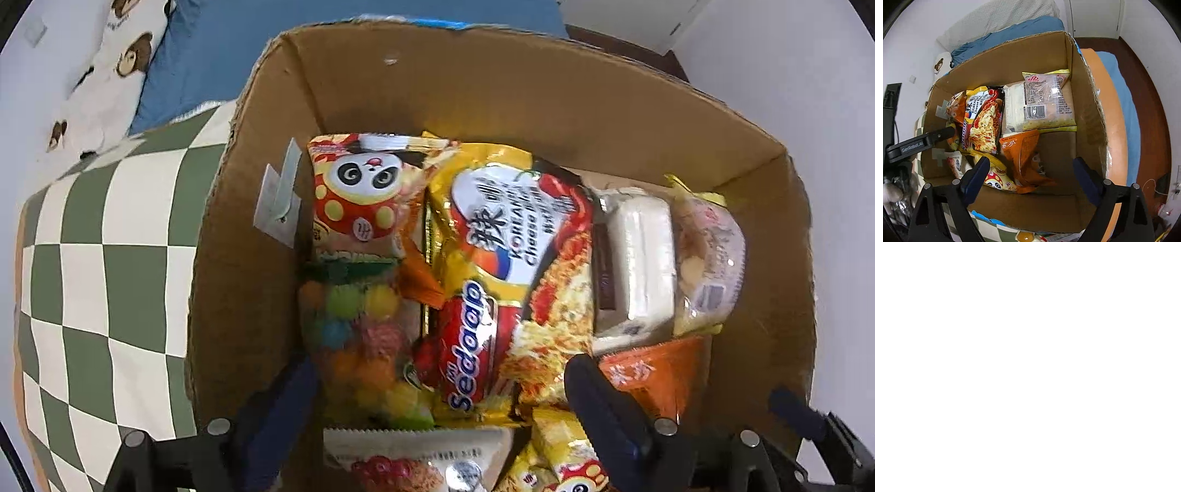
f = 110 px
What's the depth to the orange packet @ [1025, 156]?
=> The orange packet @ [1025, 156] sits about 16 cm away.
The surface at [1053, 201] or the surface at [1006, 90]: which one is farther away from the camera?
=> I'd go with the surface at [1006, 90].
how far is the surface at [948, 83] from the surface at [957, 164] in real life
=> The distance is about 19 cm.
